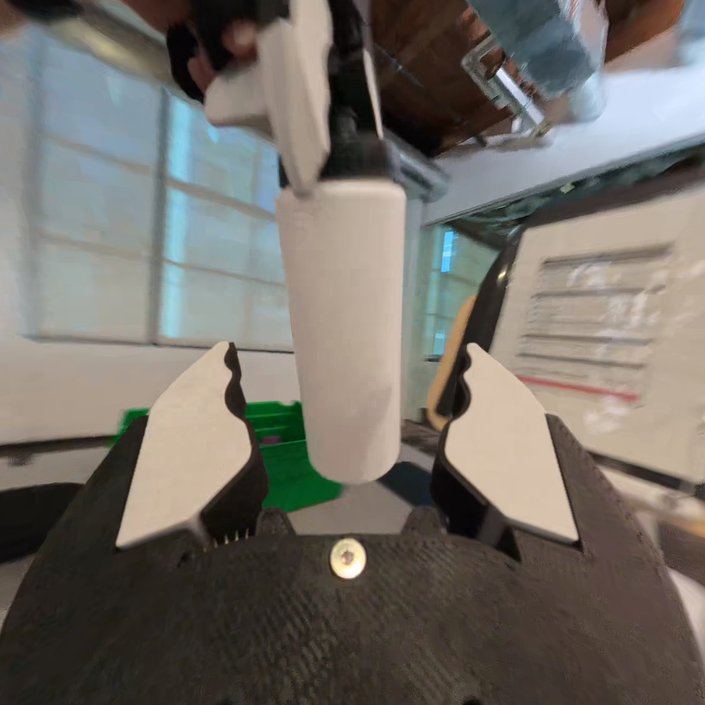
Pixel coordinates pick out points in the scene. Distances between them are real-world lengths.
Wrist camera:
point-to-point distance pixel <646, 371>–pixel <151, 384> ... 290 cm.
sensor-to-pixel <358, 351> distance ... 16 cm.
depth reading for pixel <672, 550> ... 36 cm.
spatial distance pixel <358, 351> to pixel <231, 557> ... 12 cm.
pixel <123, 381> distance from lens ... 232 cm.
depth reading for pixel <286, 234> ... 15 cm.
